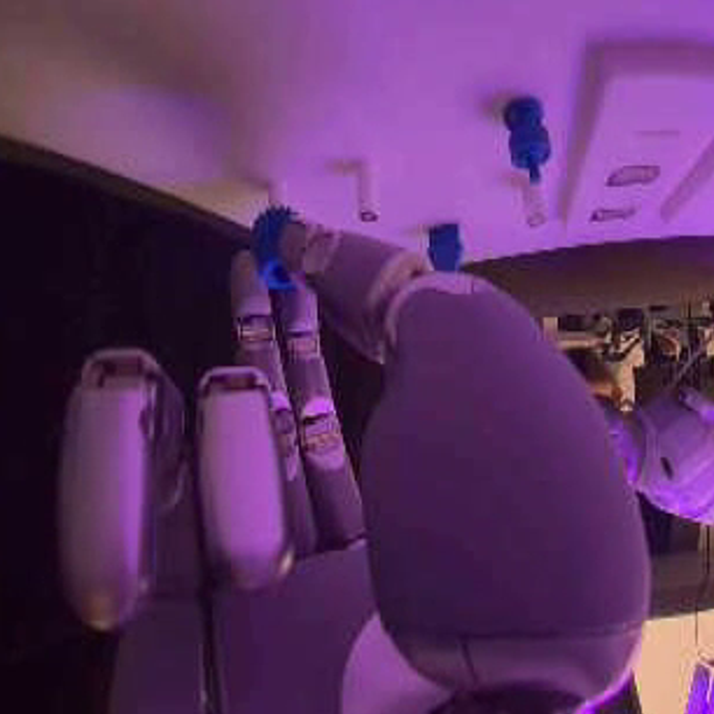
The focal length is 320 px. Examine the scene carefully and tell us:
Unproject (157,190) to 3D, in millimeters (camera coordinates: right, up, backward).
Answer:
(-86, 57, -113)

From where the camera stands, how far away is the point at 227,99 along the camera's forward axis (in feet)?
0.26

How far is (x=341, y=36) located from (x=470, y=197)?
0.10 meters

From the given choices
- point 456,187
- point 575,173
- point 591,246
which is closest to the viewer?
point 575,173

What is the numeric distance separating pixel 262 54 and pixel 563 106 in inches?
3.68

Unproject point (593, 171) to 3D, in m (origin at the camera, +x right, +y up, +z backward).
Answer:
(0.095, 0.061, -0.098)

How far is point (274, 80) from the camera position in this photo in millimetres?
75

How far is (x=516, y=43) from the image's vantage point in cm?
6.0

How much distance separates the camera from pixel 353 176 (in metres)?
0.13

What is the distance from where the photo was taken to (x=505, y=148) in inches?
4.11

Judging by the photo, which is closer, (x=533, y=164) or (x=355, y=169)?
(x=533, y=164)

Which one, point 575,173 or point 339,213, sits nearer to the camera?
point 575,173

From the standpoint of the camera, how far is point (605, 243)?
187mm

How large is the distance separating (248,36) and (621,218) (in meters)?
0.18

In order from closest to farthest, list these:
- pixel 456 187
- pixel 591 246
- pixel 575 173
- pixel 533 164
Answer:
pixel 533 164
pixel 575 173
pixel 456 187
pixel 591 246

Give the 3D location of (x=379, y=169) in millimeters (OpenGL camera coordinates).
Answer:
(9, 62, -122)

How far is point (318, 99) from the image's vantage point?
0.08 meters

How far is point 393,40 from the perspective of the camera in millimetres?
65

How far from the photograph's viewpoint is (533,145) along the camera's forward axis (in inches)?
3.21

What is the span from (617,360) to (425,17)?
1.69 meters

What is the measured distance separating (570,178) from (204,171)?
156 millimetres

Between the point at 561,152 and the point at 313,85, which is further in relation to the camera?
the point at 561,152

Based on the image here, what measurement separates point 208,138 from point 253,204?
0.146 ft
